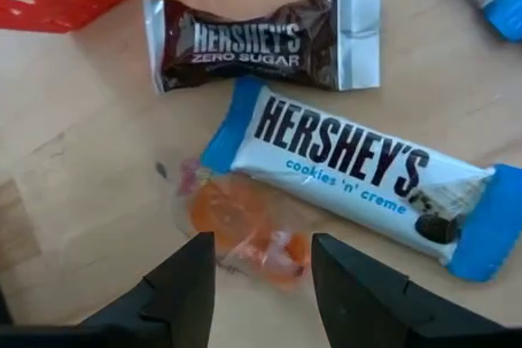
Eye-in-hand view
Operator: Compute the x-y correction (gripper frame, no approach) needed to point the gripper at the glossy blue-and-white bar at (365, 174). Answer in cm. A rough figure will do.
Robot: 3 to the right, then 2 up
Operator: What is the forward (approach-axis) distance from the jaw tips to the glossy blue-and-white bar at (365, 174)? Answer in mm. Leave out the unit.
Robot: 8
